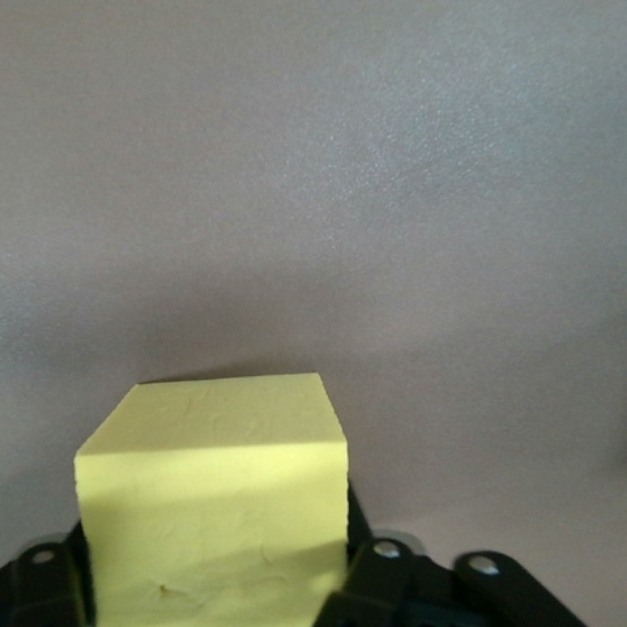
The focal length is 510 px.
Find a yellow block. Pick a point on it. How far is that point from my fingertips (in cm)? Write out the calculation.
Where the fingertips would meet: at (228, 499), depth ≈ 16.4 cm
Yellow block: at (210, 482), depth ≈ 11.3 cm
Forward = object depth - fingertip depth = 11.3 - 16.4 = -5.1 cm
Right of the fingertips ≈ -0.1 cm
Down from the fingertips ≈ -2.2 cm
Total distance = sqrt(forward^2 + right^2 + down^2) = sqrt((-5.1)^2 + (-0.1)^2 + (-2.2)^2) = 5.6 cm
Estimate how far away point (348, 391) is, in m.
0.17
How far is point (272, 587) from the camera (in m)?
0.12
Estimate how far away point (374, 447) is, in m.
0.17
